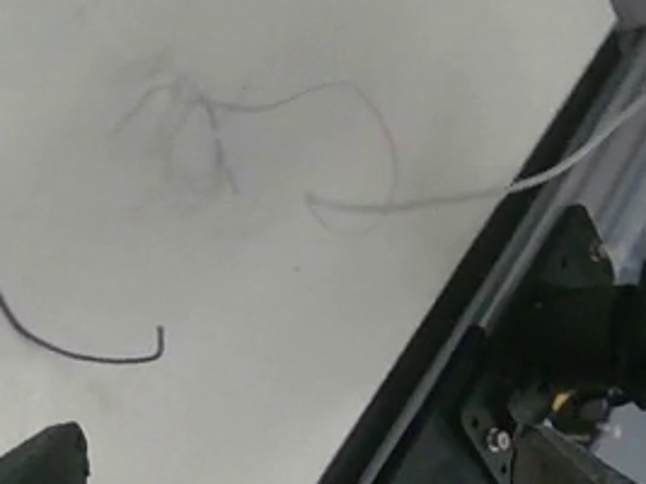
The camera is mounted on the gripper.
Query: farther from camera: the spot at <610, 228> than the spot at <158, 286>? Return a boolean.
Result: true
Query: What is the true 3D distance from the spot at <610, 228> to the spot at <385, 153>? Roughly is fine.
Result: It's about 239 mm.
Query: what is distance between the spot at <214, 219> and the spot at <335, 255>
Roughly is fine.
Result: Best guess: 78 mm.
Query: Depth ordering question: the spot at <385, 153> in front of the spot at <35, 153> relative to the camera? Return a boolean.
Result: false
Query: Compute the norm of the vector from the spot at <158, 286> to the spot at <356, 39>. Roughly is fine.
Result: They're about 185 mm apart.
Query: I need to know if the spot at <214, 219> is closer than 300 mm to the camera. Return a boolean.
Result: false
